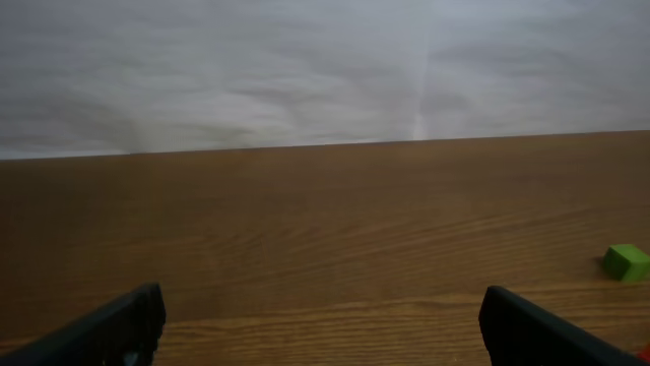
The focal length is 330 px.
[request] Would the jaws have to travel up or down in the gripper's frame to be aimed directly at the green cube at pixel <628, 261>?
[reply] down
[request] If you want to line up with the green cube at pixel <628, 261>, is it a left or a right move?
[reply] right
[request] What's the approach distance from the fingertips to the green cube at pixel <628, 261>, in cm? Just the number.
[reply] 20.6
